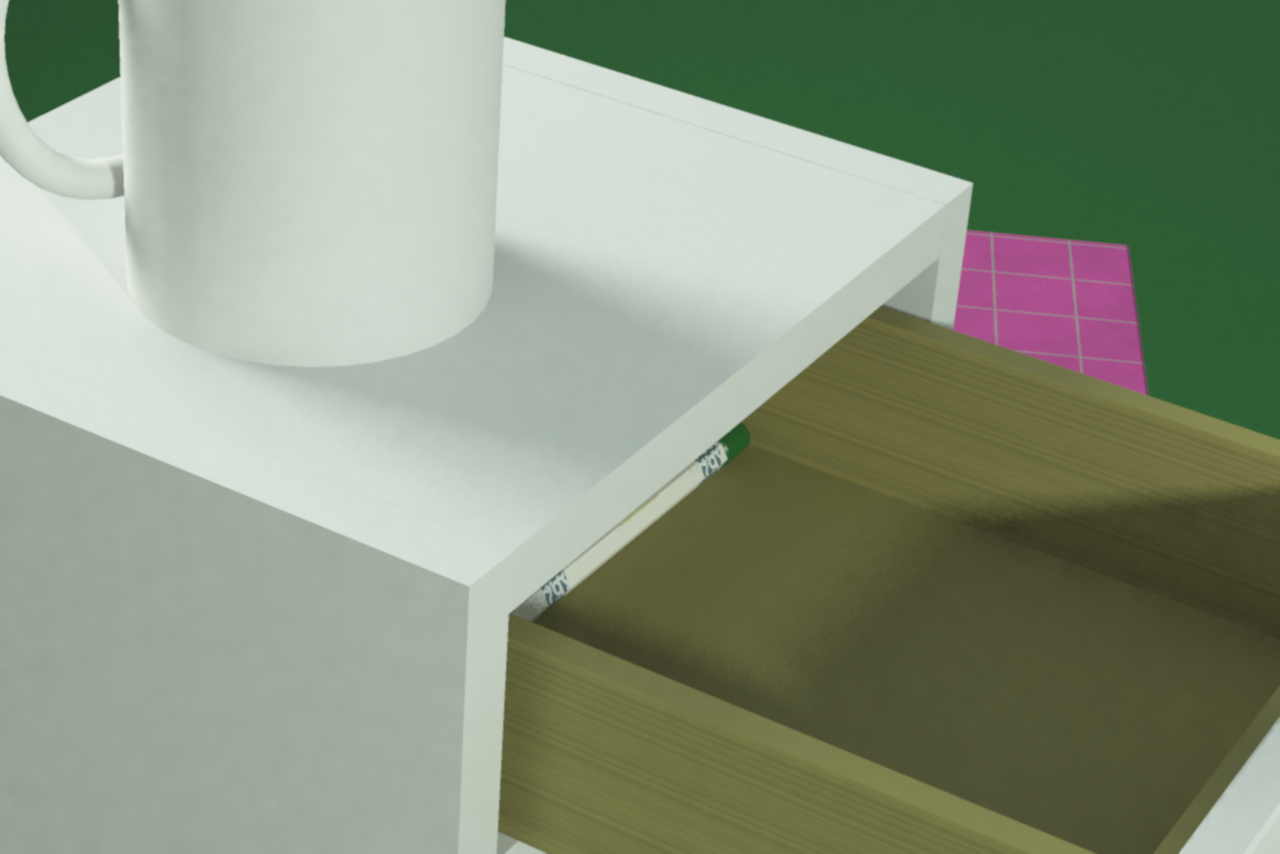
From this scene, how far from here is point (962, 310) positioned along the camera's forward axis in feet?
5.46

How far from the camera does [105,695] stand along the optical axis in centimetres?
69.4

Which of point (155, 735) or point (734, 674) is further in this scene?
point (734, 674)

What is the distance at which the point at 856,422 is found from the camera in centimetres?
80.6

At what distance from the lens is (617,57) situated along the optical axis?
3841 millimetres

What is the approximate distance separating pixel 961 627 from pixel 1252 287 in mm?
2722

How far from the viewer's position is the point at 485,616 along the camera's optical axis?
0.62m

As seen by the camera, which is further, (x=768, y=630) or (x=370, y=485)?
(x=768, y=630)

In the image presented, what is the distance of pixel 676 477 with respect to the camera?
31.31 inches

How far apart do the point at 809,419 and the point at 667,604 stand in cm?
8.3

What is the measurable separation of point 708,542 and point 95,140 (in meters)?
0.20

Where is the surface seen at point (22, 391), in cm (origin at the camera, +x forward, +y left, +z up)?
(67.0, 14.0, 0.8)

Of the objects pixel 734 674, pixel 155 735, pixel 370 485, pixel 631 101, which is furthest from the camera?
pixel 631 101

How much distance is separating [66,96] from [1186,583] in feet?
9.90

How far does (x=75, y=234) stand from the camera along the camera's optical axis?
73.8 centimetres

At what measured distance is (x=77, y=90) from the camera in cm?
365.0

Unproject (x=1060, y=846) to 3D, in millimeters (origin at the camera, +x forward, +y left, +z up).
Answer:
(601, -86, -86)

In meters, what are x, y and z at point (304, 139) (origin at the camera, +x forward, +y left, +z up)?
(0.659, 0.075, 0.064)

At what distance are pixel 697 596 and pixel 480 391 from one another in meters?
0.11

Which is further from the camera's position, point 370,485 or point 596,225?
point 596,225

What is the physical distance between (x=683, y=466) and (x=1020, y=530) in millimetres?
138

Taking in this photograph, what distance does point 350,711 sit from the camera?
65.0 cm

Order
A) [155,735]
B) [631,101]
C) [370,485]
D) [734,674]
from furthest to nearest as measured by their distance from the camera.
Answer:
[631,101] → [734,674] → [155,735] → [370,485]
